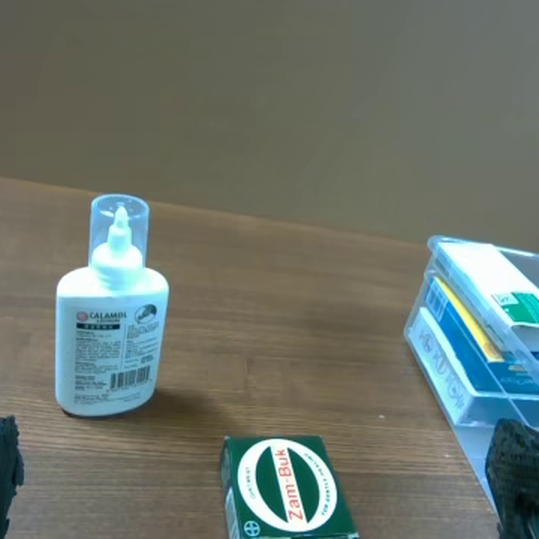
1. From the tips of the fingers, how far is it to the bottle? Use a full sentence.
The gap between the jaw tips and the bottle is about 7.3 in.
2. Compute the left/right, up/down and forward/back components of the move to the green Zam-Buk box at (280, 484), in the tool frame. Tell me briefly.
It's 0.5 in right, 5.8 in down and 4.5 in forward.
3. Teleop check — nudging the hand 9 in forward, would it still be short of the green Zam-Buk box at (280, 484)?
No
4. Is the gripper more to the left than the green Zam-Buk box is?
Yes
